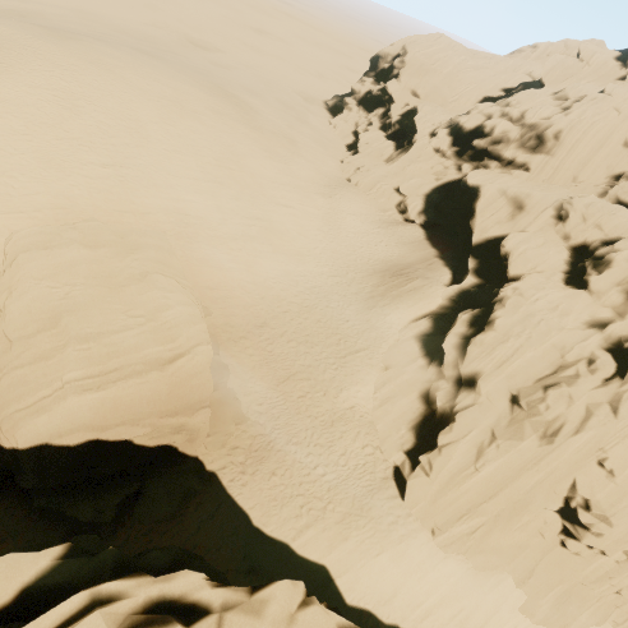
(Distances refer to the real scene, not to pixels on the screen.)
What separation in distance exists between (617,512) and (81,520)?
2106 centimetres

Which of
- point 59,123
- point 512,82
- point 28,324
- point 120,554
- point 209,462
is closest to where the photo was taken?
point 120,554

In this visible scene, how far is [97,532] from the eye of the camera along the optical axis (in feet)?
47.6

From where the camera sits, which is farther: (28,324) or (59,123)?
(59,123)

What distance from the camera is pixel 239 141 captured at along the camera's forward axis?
3674 cm

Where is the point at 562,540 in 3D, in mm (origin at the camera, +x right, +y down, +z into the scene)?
(11262, 10286, 18239)

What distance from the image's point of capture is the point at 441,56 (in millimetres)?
56993

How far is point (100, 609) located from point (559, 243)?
109 ft

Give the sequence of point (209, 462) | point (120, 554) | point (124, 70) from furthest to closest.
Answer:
point (124, 70), point (209, 462), point (120, 554)

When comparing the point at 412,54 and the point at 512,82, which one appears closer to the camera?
the point at 512,82

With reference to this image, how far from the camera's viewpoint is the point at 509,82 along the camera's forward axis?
53929 millimetres

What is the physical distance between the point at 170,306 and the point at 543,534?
19420mm

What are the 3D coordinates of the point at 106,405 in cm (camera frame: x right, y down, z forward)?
(-738, 325, 1447)

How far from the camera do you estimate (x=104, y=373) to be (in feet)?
48.0

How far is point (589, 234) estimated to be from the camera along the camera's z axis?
95.0 feet

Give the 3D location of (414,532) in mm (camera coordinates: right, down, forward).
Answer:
(4407, 9638, 17714)

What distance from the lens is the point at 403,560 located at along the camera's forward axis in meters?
17.0

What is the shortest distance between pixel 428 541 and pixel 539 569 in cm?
520

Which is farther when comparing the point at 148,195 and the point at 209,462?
the point at 148,195

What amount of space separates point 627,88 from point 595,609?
4040 centimetres

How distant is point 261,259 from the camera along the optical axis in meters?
28.0

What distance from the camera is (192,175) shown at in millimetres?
28909

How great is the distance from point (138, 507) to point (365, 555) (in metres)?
9.34
